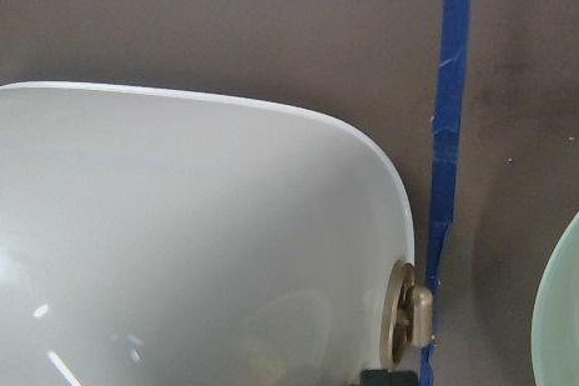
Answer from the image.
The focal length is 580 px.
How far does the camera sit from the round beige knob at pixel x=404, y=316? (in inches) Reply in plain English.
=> Along the camera's viewing axis, the round beige knob at pixel x=404, y=316 is 8.2 in out.
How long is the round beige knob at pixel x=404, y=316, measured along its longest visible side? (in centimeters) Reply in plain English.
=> Measured along its longest side, the round beige knob at pixel x=404, y=316 is about 3.3 cm.
